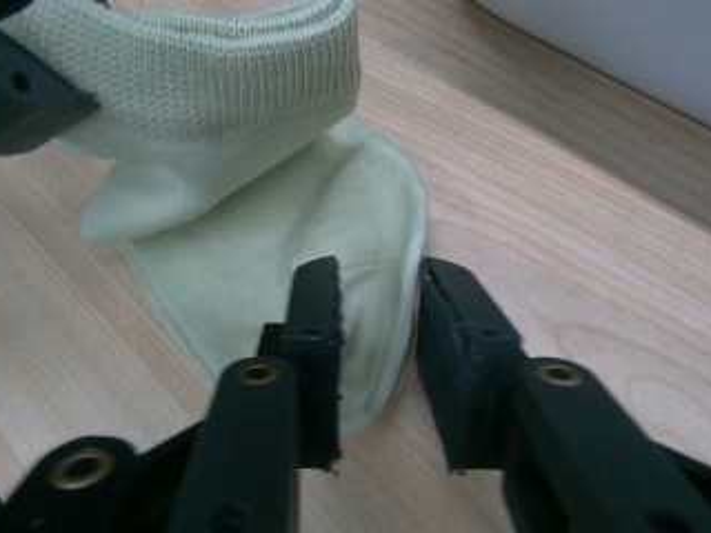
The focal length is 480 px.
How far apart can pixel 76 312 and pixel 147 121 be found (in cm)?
7.7

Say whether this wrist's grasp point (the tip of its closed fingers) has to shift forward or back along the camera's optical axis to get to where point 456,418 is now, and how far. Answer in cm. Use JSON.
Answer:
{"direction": "back", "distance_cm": 3.4}

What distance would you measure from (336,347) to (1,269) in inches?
5.39

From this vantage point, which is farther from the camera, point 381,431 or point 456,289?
point 381,431

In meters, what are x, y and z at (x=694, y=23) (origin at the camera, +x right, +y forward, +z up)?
(0.074, 0.108, 0.053)

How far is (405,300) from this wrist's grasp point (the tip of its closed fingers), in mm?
16

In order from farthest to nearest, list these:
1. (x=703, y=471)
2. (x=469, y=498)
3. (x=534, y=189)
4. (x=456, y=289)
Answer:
(x=534, y=189), (x=469, y=498), (x=456, y=289), (x=703, y=471)

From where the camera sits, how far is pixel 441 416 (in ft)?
0.282

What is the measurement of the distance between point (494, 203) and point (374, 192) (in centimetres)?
3.8

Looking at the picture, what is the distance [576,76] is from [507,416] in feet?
0.369

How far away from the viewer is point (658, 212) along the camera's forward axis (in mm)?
128

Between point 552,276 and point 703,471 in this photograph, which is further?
point 552,276

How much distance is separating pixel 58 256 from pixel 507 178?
0.139 m

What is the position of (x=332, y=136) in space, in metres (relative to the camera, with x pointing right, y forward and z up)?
(-0.007, 0.134, 0.036)

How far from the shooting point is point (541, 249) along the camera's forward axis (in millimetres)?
129

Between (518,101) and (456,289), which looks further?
(518,101)

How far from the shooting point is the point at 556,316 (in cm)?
12.3

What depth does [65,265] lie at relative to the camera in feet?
0.487

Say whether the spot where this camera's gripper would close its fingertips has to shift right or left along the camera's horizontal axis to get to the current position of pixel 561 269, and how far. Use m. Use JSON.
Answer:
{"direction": "right", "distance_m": 0.048}

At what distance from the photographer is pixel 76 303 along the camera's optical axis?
0.144 m

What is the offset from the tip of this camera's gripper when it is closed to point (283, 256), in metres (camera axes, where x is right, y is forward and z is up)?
(-0.023, 0.010, 0.009)

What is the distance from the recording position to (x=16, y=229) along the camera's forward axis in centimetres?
15.6

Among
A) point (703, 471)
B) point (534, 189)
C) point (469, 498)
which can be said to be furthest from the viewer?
point (534, 189)

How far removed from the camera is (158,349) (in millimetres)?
135

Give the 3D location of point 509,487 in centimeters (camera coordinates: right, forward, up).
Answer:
(2.3, 7.4, -3.3)

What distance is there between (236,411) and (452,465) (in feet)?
0.130

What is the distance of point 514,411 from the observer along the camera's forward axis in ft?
0.232
